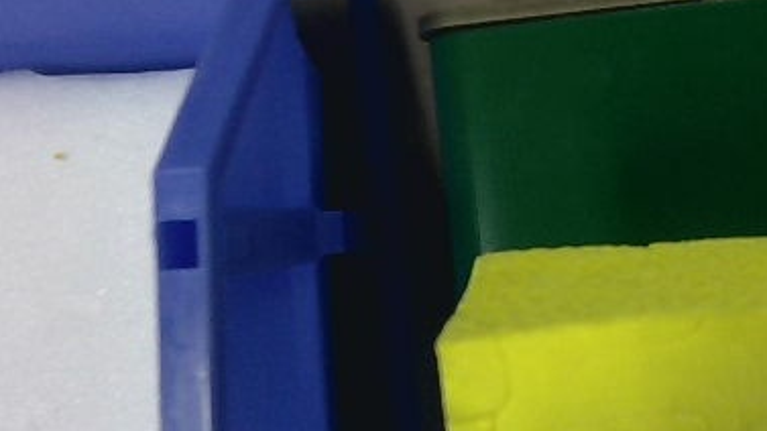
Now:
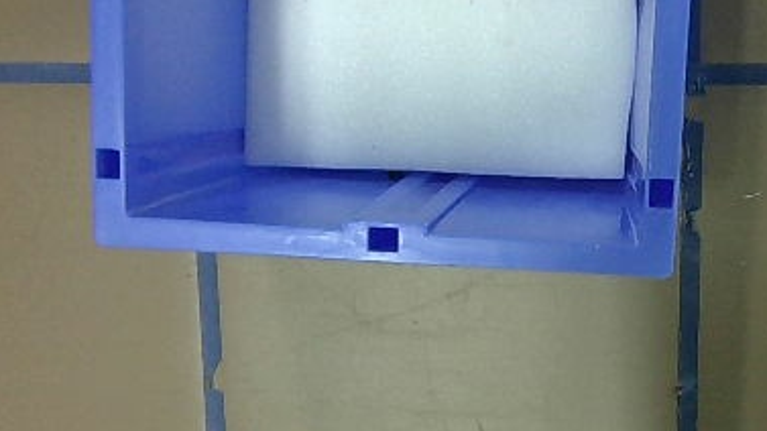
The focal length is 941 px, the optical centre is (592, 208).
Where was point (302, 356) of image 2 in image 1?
out of view
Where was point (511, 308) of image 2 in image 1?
out of view
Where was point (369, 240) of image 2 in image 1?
out of view
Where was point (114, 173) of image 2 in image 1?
out of view
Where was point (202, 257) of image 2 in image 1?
out of view
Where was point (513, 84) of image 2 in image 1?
out of view
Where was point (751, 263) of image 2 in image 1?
out of view
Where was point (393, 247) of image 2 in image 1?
out of view
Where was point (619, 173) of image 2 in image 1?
out of view
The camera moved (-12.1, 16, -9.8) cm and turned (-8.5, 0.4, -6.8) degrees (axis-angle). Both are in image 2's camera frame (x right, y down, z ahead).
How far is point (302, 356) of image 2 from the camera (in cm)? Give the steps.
In image 1: out of view, so can't triangulate
Estimated depth ≈ 48.0 cm
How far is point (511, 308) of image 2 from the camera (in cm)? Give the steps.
In image 1: out of view, so can't triangulate
Estimated depth ≈ 47.4 cm
